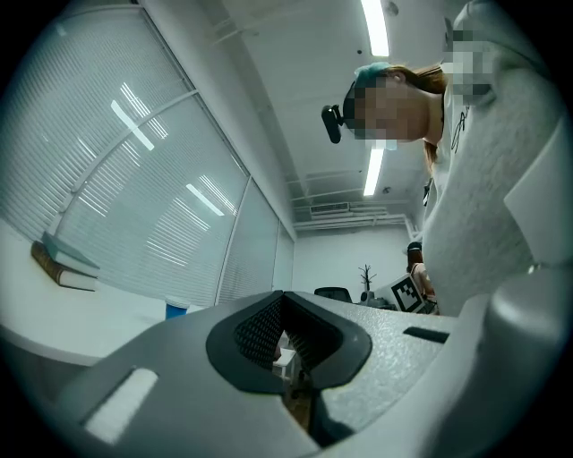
more distant: the spot at pixel 315,132 or the spot at pixel 403,179: The spot at pixel 403,179.
lens-to-spot at pixel 278,202 distance: 254 cm.
the spot at pixel 230,127 distance from viewpoint: 126 cm.
camera depth of the spot at pixel 318,143: 218 cm.
the spot at pixel 192,303–the spot at pixel 318,143 distance: 275 cm.
the spot at pixel 289,155 observed depth: 254 cm.
the spot at pixel 192,303 depth (from camera): 75 cm.
